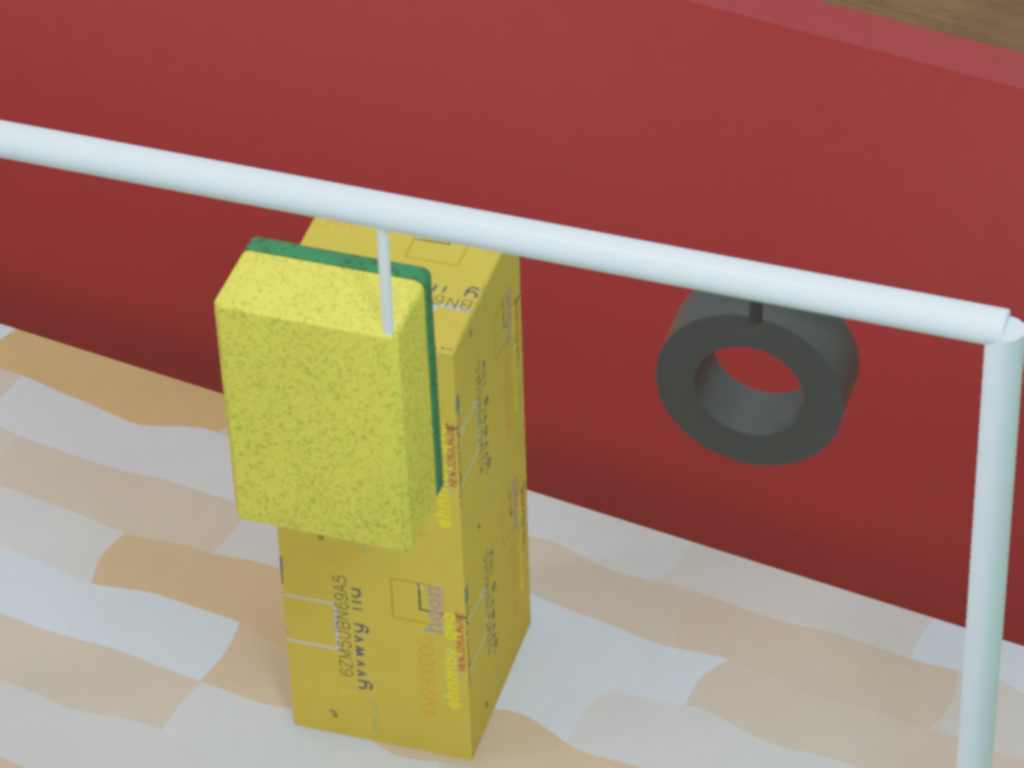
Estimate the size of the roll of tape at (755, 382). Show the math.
True size ≈ 5.6 cm
Edge pixels: (656, 364), (849, 400)
Size in the image = √((849 − 656)² + (400 − 364)²) = 196 px
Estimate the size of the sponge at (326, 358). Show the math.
True size ≈ 9.2 cm
Edge pixels: (320, 248), (337, 537)
Size in the image = √((337 − 320)² + (537 − 248)²) = 289 px
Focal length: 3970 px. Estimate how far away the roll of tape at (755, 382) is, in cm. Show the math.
Depth = focal length × true size ÷ size in the image = 3970 × 5.6 ÷ 196 = 113.4 cm
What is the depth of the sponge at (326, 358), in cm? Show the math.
Depth = focal length × true size ÷ size in the image = 3970 × 9.2 ÷ 289 = 126.4 cm
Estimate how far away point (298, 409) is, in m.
1.18
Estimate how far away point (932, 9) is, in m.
2.98
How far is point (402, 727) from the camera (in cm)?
141.0
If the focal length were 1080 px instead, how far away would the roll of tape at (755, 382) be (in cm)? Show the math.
Depth = focal length × true size ÷ size in the image = 1080 × 5.6 ÷ 196 = 30.9 cm
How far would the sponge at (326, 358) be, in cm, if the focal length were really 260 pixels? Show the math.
Depth = focal length × true size ÷ size in the image = 260 × 9.2 ÷ 289 = 8.3 cm
